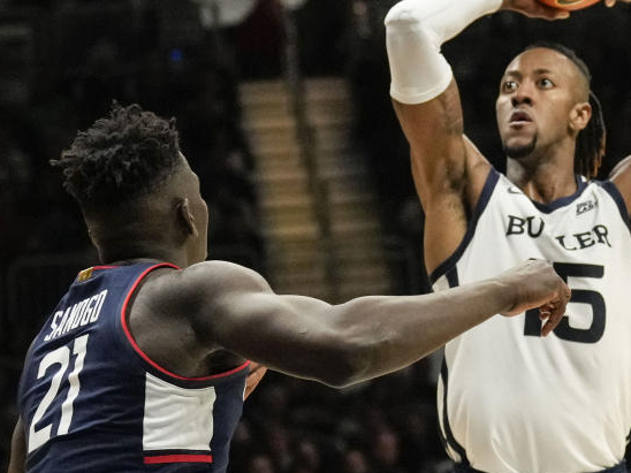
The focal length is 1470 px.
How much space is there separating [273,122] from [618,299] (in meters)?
12.4

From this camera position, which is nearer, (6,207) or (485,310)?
(485,310)

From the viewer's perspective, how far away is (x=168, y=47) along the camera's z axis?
1620 centimetres

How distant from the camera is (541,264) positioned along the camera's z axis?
3.22 metres

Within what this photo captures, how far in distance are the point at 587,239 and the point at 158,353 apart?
1.82 metres

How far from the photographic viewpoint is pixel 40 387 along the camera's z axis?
3157 millimetres

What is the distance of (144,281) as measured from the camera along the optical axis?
10.1ft

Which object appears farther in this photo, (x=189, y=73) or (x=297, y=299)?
(x=189, y=73)

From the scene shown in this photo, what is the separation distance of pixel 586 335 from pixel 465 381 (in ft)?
1.24

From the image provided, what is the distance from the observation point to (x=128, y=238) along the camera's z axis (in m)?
3.20

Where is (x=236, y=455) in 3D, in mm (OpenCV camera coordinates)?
(-616, 1711, 11596)

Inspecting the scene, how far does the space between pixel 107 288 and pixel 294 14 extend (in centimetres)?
1391

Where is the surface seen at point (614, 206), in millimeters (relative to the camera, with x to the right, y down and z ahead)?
(919, -92, 4501)

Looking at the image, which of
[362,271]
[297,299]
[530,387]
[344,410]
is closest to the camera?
[297,299]

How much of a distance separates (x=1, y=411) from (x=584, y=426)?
28.7 feet

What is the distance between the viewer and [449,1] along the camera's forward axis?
432 cm

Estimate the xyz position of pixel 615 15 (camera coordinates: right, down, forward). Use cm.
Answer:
(315, -232, 1532)

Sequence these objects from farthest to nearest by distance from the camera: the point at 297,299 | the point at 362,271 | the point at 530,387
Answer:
the point at 362,271 > the point at 530,387 > the point at 297,299

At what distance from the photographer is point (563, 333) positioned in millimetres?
4308

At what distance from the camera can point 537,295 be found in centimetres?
314

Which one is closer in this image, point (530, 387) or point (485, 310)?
point (485, 310)

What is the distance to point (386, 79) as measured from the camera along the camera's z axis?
50.5 ft

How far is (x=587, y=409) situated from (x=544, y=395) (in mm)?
138
